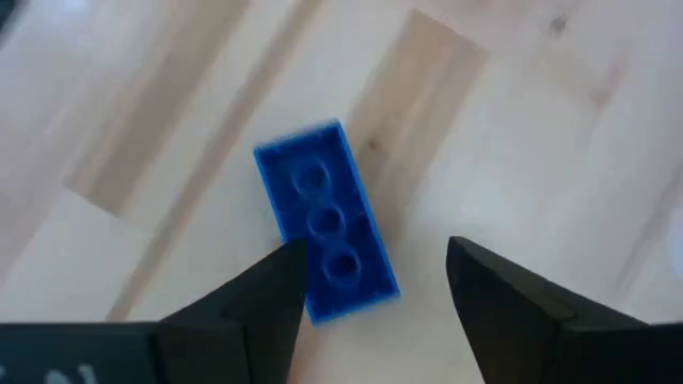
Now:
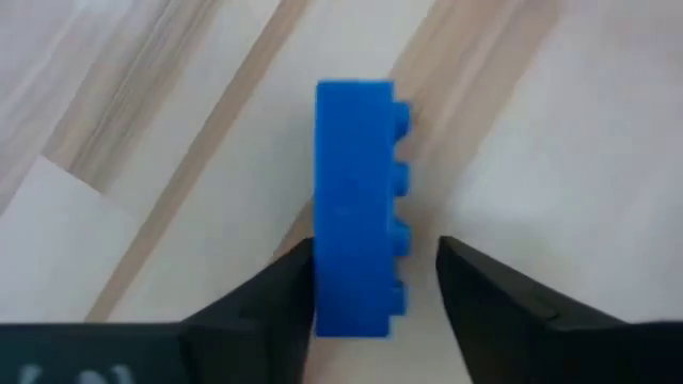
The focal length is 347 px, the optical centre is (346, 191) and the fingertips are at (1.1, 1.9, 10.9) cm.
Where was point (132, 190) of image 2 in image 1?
[142, 213]
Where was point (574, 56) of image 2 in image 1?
[498, 96]
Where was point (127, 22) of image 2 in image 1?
[139, 73]
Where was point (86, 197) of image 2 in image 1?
[103, 221]
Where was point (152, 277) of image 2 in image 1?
[160, 286]
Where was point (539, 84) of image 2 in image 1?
[472, 119]
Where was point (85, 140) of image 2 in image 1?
[102, 172]
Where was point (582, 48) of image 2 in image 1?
[504, 90]
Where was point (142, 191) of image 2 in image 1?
[150, 214]
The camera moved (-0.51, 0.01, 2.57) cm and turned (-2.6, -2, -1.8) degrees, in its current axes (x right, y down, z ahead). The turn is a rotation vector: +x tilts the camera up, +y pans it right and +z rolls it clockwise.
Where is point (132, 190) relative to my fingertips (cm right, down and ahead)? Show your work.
Same point in image 1: (142, 213)
Lens distortion: small
With the camera's turn undone = (142, 213) rotated by (2.6, 2, 1.8) degrees = (158, 191)
Parallax in x = 158 - 132 = 26 px
Pixels from centre = 158 - 346 = -188 px
Depth = (focal length * move right - pixels from centre * move ahead) / parallax = (347 * (-0.51) - (-188) * 2.57) / 26 = (-176.97 - (-483.16)) / 26 = 306.19 / 26 = 11.8 cm
Right of the camera = (x - centre x) * depth / focal length = (132 - 346) * 11.8 / 347 = -7.3 cm
Down from the camera = (y - centre y) * depth / focal length = (190 - 191) * 11.8 / 347 = 0.0 cm
Offset = (right, down, depth) - fingertips = (-7.3, 0.0, 11.8) - (1.1, 1.9, 10.9) = (-8.4, -1.9, 0.9) cm
Between the fingers? no
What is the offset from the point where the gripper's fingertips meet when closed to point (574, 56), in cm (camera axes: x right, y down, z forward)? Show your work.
Same point in image 1: (498, 96)
Lens distortion: small
With the camera's turn undone = (498, 96) rotated by (2.6, 2, 1.8) degrees = (518, 82)
Parallax in x = 518 - 574 = -56 px
Pixels from centre = 518 - 346 = 172 px
Depth = (focal length * move right - pixels from centre * move ahead) / parallax = (347 * (-0.51) - 172 * 2.57) / (-56) = (-176.97 - 442.04) / (-56) = -619.01 / (-56) = 11.1 cm
Right of the camera = (x - centre x) * depth / focal length = (574 - 346) * 11.1 / 347 = 7.3 cm
Down from the camera = (y - centre y) * depth / focal length = (56 - 191) * 11.1 / 347 = -4.3 cm
Offset = (right, down, depth) - fingertips = (7.3, -4.3, 11.1) - (1.1, 1.9, 10.9) = (6.2, -6.2, 0.2) cm
Between the fingers? no
